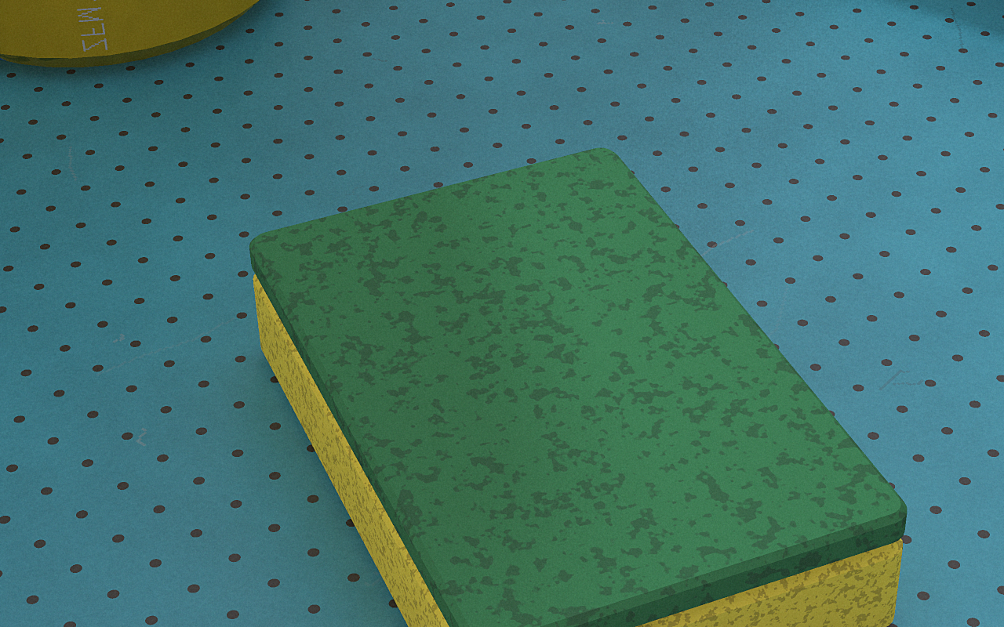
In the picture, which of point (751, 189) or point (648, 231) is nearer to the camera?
point (648, 231)

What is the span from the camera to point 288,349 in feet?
1.206

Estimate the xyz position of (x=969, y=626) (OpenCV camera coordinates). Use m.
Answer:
(0.071, 0.048, 0.336)

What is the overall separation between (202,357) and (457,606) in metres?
0.101

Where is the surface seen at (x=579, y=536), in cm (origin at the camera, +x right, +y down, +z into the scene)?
(1.1, 3.2, 31.8)

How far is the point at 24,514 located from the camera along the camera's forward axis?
1.184ft

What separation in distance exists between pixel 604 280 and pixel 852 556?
0.224 ft

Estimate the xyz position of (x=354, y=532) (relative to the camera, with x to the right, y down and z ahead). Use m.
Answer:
(-0.024, 0.035, 0.356)

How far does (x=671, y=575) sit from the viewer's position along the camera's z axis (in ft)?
1.022

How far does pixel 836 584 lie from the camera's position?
0.323m

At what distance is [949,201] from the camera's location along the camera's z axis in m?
0.424

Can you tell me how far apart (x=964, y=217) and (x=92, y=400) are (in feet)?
0.543

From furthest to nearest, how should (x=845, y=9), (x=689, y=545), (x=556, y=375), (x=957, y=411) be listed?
(x=845, y=9), (x=957, y=411), (x=556, y=375), (x=689, y=545)

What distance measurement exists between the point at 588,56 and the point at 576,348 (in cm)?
13.1

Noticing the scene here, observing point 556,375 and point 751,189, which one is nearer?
point 556,375

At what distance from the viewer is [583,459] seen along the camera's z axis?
331mm

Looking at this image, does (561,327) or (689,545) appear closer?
(689,545)

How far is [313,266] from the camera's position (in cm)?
37.0

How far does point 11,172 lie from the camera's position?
0.439 metres

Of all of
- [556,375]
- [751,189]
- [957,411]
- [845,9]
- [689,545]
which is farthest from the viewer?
[845,9]

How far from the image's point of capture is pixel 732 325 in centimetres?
35.5

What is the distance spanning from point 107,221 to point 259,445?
0.074 meters
